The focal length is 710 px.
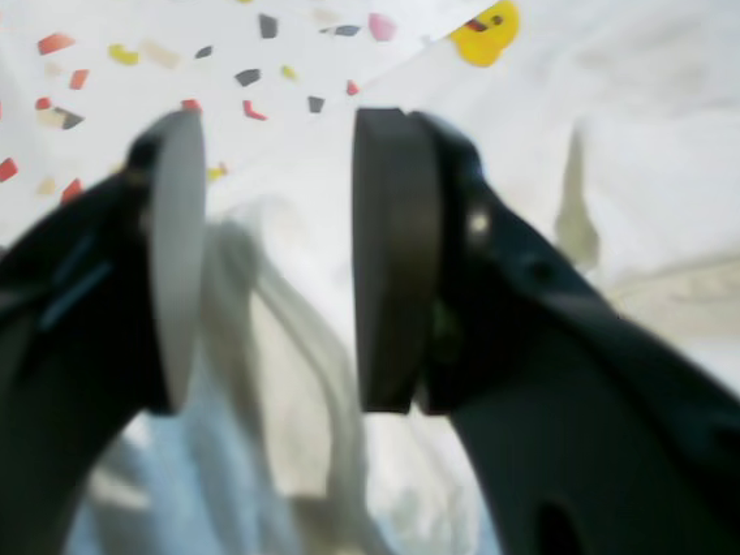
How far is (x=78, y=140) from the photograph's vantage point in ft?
0.799

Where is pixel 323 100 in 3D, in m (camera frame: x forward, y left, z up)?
(0.265, 0.018, 0.068)

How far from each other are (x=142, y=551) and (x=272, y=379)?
63mm

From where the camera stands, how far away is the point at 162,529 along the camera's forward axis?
0.216 metres

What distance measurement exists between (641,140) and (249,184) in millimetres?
151

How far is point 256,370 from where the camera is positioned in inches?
8.90

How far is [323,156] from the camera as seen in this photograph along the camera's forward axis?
0.257 meters

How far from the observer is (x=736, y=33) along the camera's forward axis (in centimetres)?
30.1

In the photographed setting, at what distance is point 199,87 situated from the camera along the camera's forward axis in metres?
0.258

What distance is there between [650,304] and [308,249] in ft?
0.405

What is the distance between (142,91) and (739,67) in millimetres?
239

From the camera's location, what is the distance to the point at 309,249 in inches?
9.43

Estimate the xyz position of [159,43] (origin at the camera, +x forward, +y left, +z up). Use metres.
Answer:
(0.259, 0.081, 0.090)

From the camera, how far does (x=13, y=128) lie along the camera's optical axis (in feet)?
0.785

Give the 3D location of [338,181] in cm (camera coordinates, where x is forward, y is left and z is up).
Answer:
(25.3, 1.2, 3.5)

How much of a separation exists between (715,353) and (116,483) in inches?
8.13

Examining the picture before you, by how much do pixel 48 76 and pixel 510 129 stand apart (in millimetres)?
174

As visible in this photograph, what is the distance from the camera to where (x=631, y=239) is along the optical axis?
0.268 meters
